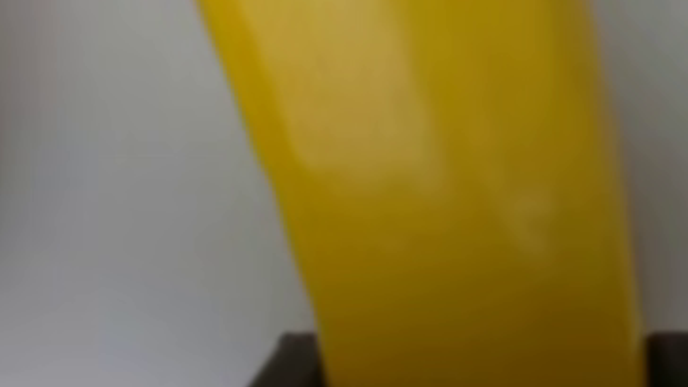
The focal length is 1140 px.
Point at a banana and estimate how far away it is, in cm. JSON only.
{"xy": [426, 80], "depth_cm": 8.7}
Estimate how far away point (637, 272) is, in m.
0.136
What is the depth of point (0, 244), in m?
0.132
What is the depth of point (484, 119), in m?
0.088
